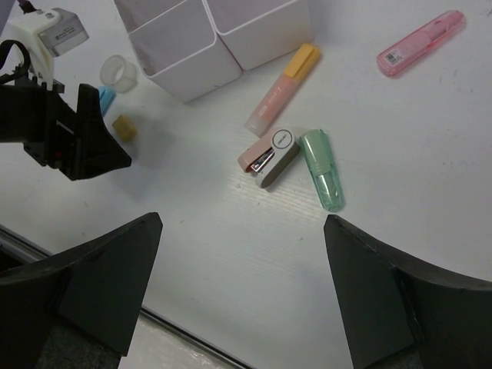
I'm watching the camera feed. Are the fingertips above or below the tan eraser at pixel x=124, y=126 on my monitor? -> below
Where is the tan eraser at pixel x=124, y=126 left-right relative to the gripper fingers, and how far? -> left: 17.2 cm
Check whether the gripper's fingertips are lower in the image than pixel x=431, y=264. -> no
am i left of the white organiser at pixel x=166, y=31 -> no
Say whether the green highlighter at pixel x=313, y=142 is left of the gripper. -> no
